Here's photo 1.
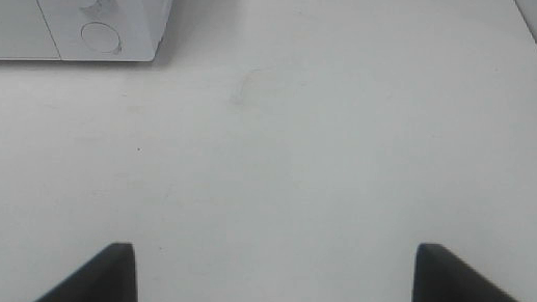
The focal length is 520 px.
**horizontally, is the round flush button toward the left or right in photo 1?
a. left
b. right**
a.

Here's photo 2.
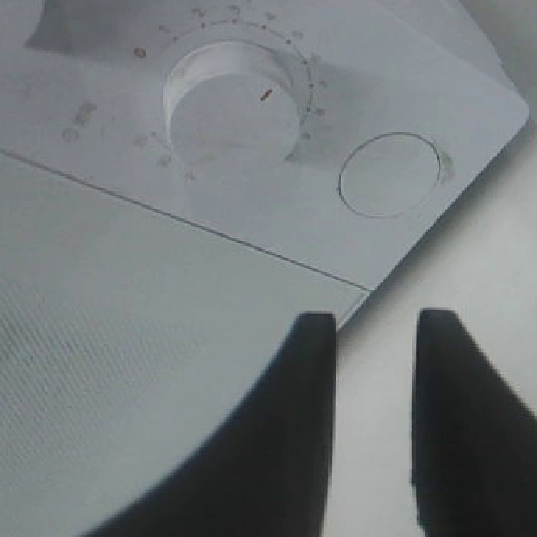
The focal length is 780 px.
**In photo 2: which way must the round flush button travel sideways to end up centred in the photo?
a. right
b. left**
b.

